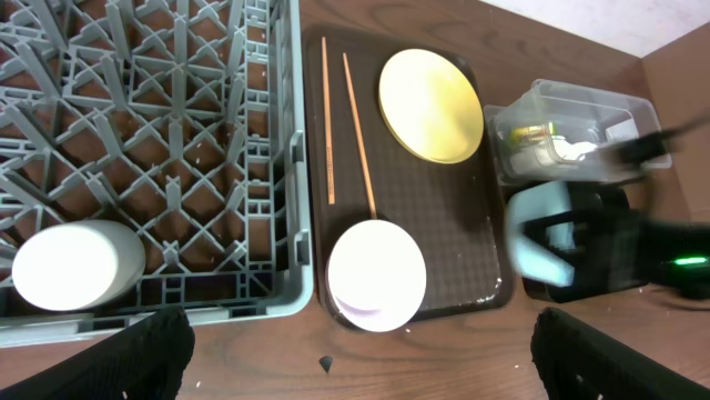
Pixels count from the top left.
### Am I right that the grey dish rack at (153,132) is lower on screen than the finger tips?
No.

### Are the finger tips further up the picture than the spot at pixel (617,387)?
Yes.

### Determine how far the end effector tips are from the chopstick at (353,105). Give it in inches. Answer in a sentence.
The chopstick at (353,105) sits 16.8 inches from the gripper's fingertips.

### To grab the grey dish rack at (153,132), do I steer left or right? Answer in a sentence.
The grey dish rack at (153,132) is positioned to the gripper's left.

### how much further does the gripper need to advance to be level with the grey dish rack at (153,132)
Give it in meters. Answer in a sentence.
The fingertips would draw level with the grey dish rack at (153,132) after a forward move of 0.286 meters.

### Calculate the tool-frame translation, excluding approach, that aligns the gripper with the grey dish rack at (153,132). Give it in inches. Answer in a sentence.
To center the grey dish rack at (153,132) on the tool axis, the gripper moves 8.2 inches to the left and 1.0 inches down.

